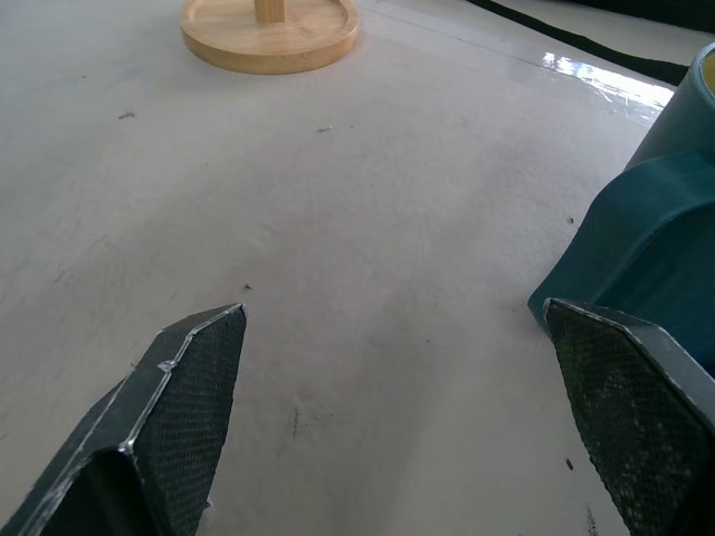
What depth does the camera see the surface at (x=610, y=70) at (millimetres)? around 309 mm
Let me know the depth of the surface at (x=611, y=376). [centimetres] around 7.6 cm
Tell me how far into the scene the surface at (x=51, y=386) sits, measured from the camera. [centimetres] around 15.1 cm
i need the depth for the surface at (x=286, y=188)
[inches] around 8.7 in
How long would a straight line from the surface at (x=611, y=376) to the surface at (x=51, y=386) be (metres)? around 0.168 m
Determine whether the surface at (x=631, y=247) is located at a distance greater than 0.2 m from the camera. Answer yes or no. no
